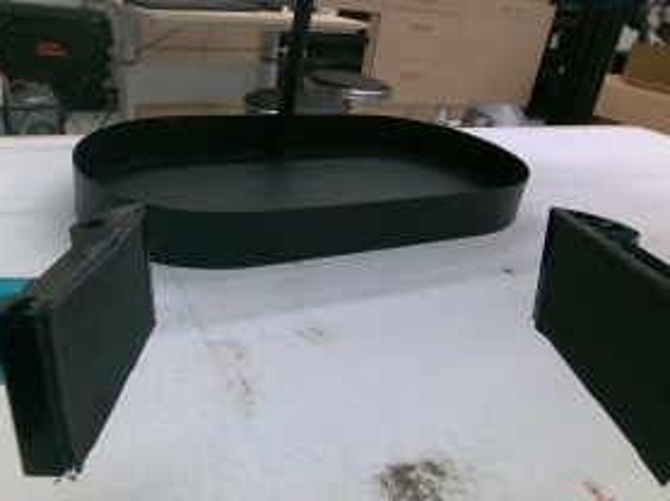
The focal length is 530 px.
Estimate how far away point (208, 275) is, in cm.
25.1
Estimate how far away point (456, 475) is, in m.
0.162
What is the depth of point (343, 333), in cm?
22.2
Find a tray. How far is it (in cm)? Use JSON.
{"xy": [263, 191], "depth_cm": 35.0}
